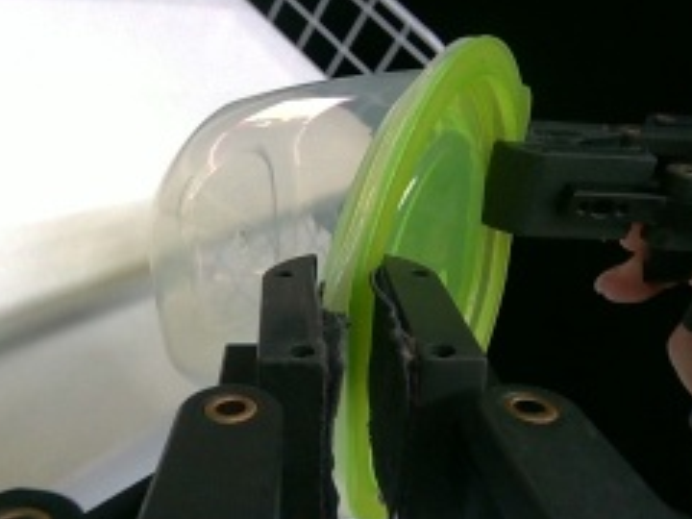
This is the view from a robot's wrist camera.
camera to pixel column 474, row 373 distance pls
Approximately 7.7 centimetres.

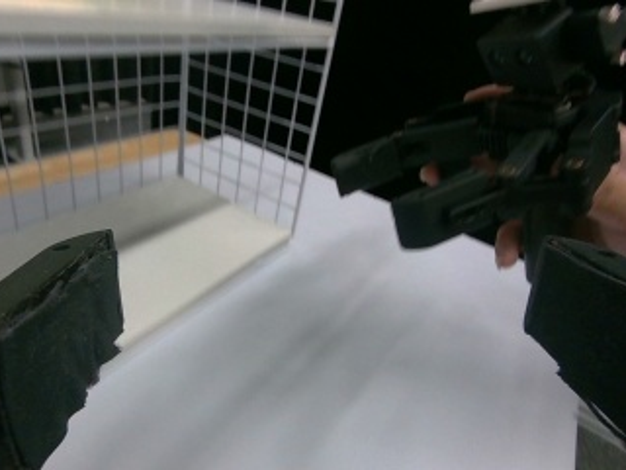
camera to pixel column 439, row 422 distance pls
Approximately 28.3 centimetres.

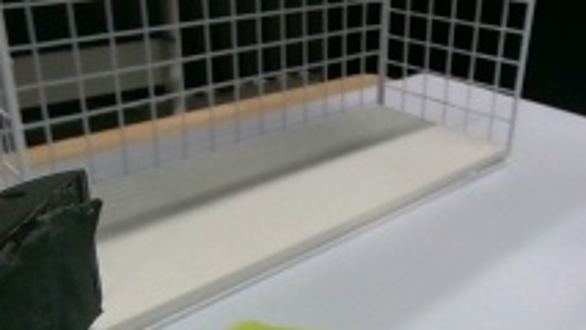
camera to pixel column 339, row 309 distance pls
Approximately 33.4 centimetres.

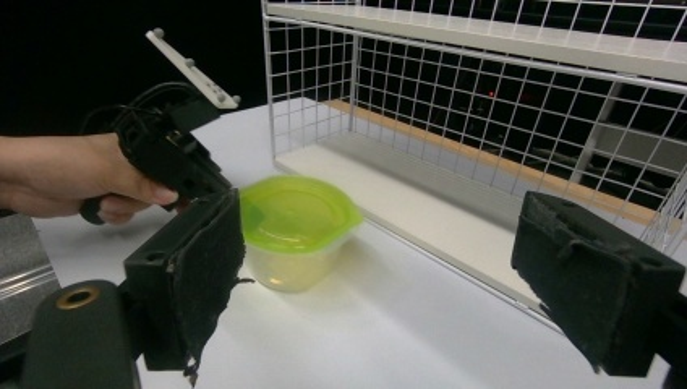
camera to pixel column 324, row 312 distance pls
Approximately 28.2 centimetres.

